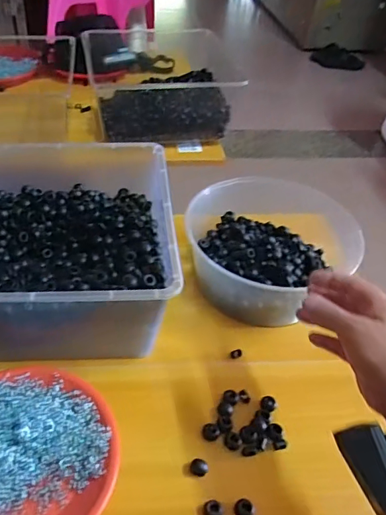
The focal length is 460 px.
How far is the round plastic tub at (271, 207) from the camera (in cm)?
64.0
